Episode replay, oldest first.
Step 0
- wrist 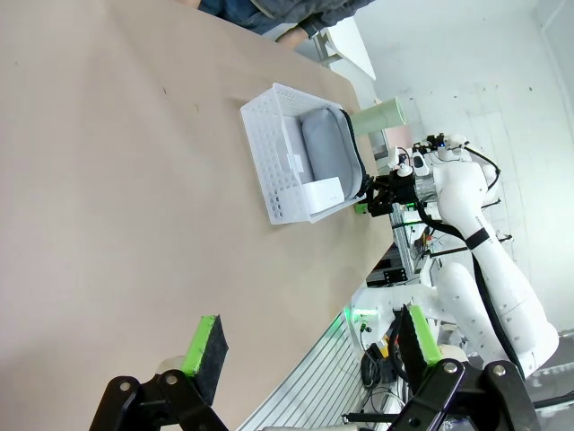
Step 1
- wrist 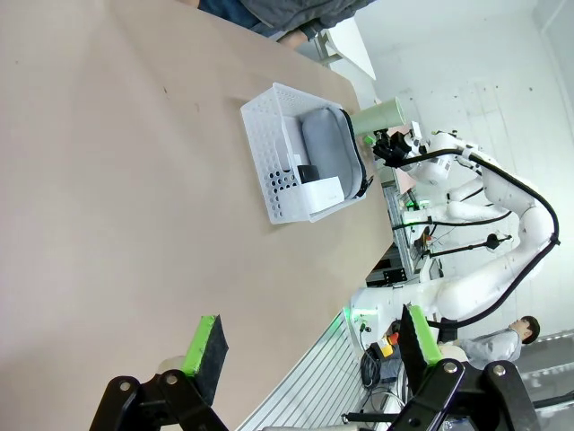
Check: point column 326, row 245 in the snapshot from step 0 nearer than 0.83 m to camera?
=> yes
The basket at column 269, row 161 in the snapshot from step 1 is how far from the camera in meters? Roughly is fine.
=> 0.5 m
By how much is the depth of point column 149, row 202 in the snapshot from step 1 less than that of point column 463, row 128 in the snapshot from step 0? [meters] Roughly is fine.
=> 2.2 m
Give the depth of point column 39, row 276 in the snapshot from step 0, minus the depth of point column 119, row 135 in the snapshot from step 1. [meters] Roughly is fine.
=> -0.1 m
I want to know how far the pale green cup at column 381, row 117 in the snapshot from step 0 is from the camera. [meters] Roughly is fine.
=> 0.9 m
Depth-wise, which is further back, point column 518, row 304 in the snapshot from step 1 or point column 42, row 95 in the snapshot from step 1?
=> point column 518, row 304 in the snapshot from step 1
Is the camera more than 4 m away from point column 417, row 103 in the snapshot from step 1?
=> no
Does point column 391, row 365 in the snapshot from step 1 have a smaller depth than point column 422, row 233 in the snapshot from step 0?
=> yes
